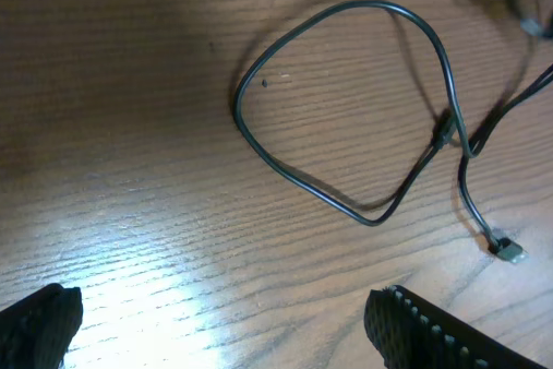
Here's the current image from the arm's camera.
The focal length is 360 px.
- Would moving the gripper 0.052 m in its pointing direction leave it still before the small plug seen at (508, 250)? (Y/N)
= Y.
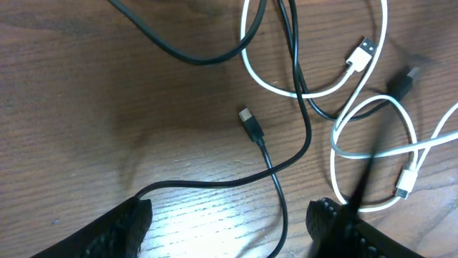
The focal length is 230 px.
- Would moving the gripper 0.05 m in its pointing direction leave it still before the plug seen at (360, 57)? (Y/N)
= Y.
